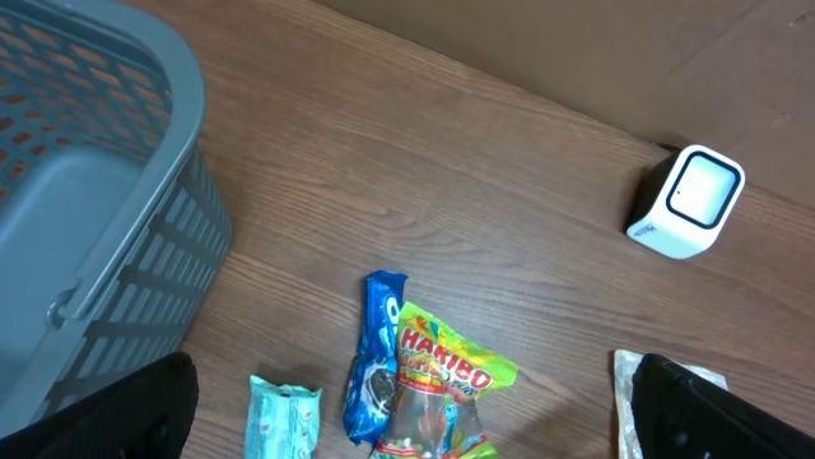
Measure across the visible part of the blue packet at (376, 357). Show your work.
Physical size ~ 4.6 cm
Edge pixels: (356, 355), (397, 361)
Size in pixels = sqrt((397 - 356)**2 + (361 - 355)**2) = 41 px
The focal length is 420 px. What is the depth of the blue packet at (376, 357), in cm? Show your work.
Distance = focal length * physical size / size in pixels = 420 * 4.6 / 41 = 47.1 cm
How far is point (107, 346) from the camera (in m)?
0.269
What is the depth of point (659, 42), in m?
0.476
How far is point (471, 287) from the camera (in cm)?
51.8
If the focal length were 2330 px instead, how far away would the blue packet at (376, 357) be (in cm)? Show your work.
Distance = focal length * physical size / size in pixels = 2330 * 4.6 / 41 = 261.4 cm
